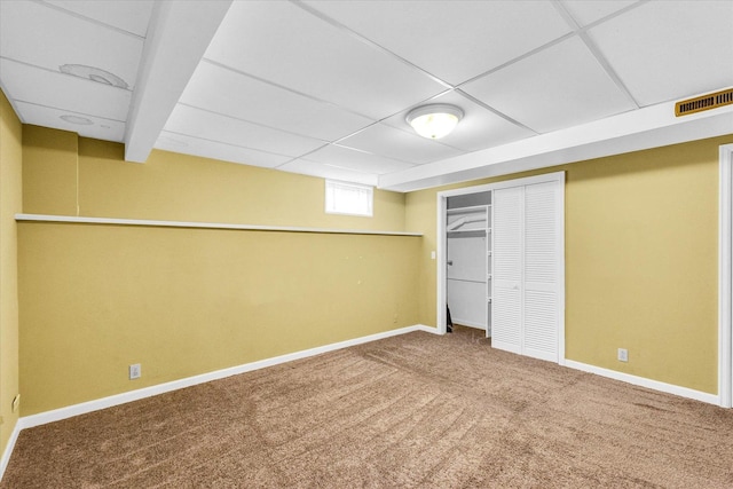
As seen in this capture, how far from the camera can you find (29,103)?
2.35 meters

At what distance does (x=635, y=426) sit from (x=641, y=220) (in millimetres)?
1932

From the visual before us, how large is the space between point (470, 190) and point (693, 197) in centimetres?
238

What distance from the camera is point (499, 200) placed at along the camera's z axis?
4.50 m

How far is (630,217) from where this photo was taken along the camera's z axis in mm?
3379

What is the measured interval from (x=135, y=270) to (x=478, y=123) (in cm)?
335

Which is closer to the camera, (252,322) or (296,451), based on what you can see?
(296,451)

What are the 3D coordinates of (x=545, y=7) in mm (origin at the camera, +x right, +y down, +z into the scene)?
(823, -1089, 1518)

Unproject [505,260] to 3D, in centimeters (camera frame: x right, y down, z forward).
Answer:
(187, 22, 444)

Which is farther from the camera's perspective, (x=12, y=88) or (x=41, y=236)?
(x=41, y=236)

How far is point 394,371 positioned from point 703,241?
315 cm

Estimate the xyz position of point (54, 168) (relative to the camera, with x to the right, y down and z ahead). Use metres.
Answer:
(-2.66, -0.65, 2.82)

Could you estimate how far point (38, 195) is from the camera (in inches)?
109

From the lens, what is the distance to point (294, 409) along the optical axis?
111 inches

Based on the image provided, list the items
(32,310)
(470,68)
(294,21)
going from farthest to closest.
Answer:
1. (32,310)
2. (470,68)
3. (294,21)

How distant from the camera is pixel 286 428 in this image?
251cm

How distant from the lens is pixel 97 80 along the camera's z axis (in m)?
2.09

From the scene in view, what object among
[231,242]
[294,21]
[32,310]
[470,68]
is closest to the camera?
[294,21]

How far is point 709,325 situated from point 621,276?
2.46ft

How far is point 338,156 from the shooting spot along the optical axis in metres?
3.82

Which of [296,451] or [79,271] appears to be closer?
[296,451]

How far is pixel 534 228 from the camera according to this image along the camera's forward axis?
414cm

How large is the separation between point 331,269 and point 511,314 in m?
2.46
